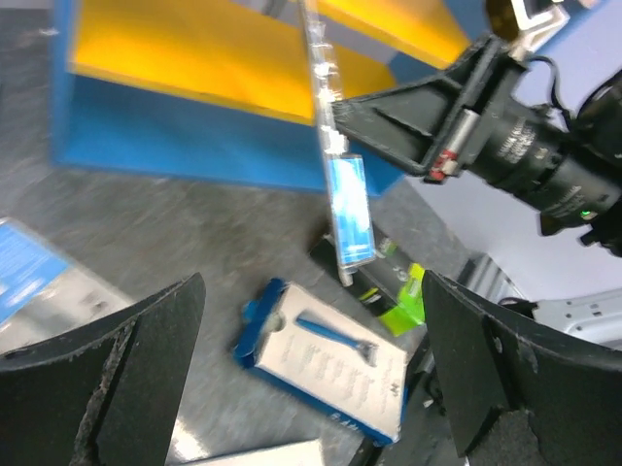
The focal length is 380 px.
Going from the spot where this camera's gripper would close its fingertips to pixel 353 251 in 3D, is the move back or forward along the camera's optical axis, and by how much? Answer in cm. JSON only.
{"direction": "forward", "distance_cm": 9.3}

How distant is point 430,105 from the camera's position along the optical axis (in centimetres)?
26.1

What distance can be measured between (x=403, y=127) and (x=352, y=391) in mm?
303

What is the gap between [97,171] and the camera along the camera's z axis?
1.434ft

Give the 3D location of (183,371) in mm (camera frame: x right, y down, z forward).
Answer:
(-44, 45, 125)

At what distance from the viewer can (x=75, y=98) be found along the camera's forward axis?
0.46 metres

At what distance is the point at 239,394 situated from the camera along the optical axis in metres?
0.40

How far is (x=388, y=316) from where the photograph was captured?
53.8 cm

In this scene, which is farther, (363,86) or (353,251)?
(363,86)

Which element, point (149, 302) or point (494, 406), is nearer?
point (494, 406)

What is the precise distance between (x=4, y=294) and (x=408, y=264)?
477 mm

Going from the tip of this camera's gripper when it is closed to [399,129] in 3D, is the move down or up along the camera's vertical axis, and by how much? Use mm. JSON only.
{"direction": "up", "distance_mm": 92}

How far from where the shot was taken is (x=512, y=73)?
23.9 cm

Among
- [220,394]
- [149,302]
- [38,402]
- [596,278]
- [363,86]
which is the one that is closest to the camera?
[38,402]

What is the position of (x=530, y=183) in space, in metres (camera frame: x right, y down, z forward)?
(0.150, -0.036, 0.266)

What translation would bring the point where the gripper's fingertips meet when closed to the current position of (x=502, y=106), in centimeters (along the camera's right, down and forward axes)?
(12.1, -10.1, 9.2)

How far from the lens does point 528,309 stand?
494 mm

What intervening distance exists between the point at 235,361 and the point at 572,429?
387 mm

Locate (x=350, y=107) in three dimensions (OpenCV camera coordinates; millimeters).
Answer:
(23, -88, 263)

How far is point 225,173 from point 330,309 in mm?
236

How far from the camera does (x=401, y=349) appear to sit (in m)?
0.50

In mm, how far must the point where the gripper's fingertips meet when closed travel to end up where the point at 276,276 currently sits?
355

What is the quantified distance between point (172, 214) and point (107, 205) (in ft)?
0.23

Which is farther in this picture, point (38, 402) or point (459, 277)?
point (459, 277)

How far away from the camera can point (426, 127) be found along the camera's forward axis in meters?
0.26

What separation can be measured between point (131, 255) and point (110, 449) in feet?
1.19

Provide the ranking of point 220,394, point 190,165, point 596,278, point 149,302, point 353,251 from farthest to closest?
point 596,278
point 190,165
point 220,394
point 353,251
point 149,302
